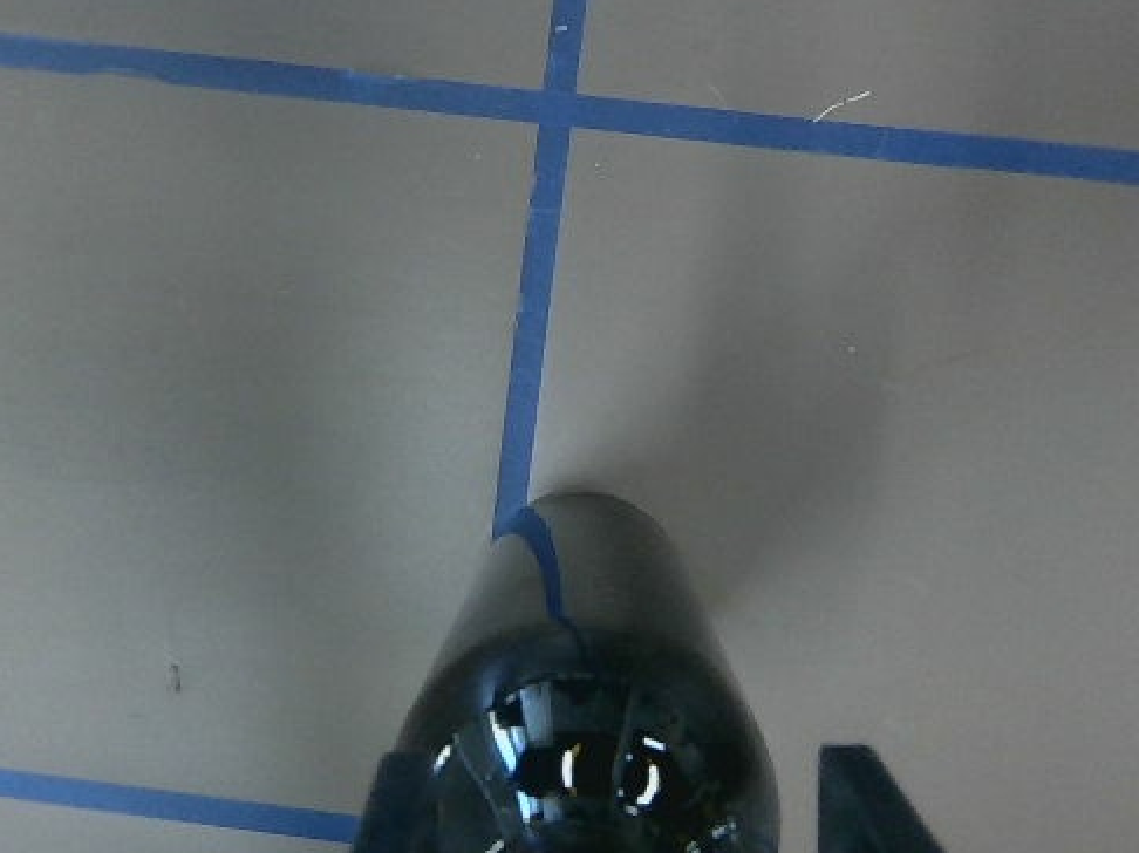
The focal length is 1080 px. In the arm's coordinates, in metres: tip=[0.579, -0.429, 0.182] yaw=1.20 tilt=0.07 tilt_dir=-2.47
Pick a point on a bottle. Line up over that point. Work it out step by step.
Bottle: at (577, 708)
Where the gripper would land: (625, 740)
Offset right in the picture ≈ -0.008 m
Offset up in the picture ≈ 0.004 m
Picture right, in the arm's axes = (cos(yaw), sin(yaw)) = (cos(1.20), sin(1.20)) = (0.362, 0.932)
Picture up, in the arm's axes = (-sin(yaw), cos(yaw)) = (-0.932, 0.362)
Move = offset right * picture right + offset up * picture up = -0.008 * (0.362, 0.932) + 0.004 * (-0.932, 0.362) = (-0.007, -0.006) m
Target = tip + move = (0.579, -0.429) + (-0.007, -0.006) = (0.572, -0.435) m
Distance to move = sqrt((-0.007)^2 + (-0.006)^2) = 0.009 m
Lined up before moving (within 0.02 m)? 0.009 < 0.02, so yes
